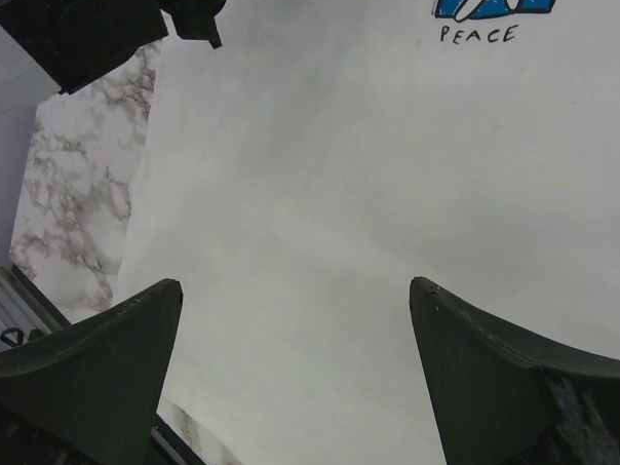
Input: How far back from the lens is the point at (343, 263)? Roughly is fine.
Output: Roughly 31 centimetres
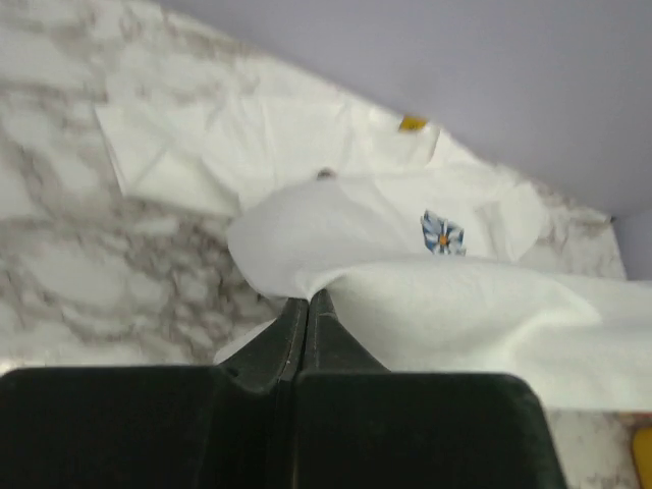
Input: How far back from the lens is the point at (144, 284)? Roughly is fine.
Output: Roughly 36 centimetres
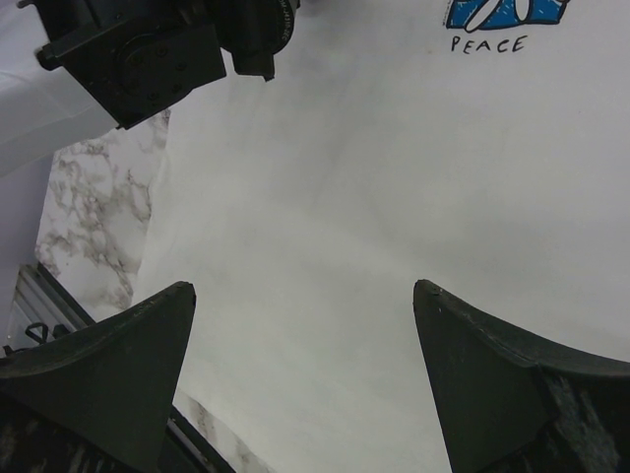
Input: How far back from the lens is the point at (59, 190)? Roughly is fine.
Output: Roughly 63 centimetres
